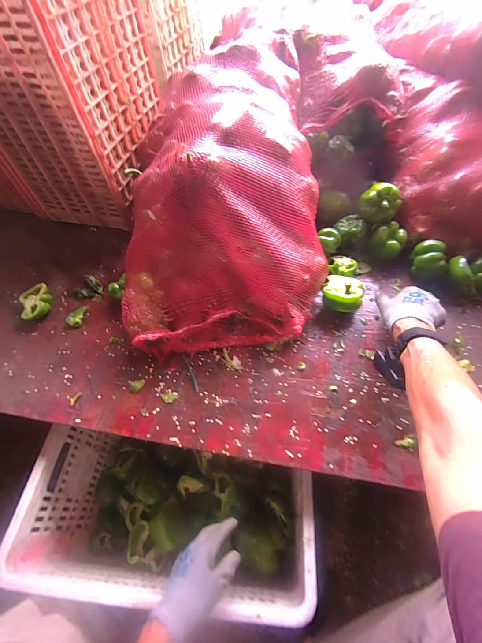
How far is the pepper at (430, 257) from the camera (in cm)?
60.1
